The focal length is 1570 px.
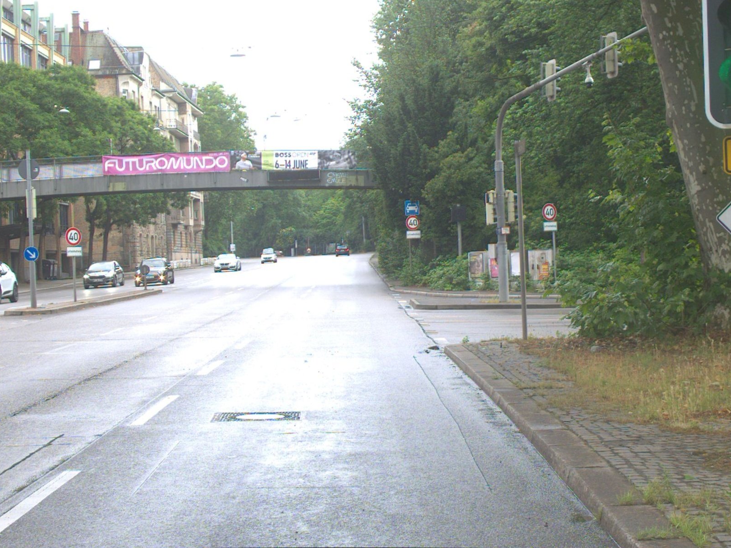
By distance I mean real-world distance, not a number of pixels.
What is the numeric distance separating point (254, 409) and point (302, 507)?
19.9 ft

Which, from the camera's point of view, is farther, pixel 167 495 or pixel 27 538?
pixel 167 495

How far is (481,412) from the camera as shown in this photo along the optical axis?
14628 mm

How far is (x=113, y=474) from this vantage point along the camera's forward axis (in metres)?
10.9

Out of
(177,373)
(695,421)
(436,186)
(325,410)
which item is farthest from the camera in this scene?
(436,186)

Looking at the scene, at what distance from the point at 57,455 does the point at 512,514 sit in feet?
14.2

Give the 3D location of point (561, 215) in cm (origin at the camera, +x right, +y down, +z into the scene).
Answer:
(670, -200, 5362)

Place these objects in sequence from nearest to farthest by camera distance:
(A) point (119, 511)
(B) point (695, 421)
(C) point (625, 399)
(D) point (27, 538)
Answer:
(D) point (27, 538) < (A) point (119, 511) < (B) point (695, 421) < (C) point (625, 399)

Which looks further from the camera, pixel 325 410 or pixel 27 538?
pixel 325 410

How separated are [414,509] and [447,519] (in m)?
0.39

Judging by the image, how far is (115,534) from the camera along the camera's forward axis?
8.55m

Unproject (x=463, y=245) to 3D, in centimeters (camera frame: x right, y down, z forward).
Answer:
(391, -112, 6235)

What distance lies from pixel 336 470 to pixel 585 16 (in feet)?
148

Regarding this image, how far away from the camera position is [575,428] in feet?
40.3

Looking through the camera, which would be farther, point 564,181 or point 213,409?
point 564,181

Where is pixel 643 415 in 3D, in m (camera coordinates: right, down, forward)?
(2.29, 1.16, 12.98)

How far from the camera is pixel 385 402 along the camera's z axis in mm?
16116

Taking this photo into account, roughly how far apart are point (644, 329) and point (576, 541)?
13.0 metres

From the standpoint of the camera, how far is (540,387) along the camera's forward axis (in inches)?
621

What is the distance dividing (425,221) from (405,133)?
458 cm

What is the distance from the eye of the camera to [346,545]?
8.27 metres

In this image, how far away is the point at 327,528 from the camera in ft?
28.9

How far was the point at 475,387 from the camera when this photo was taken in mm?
17444
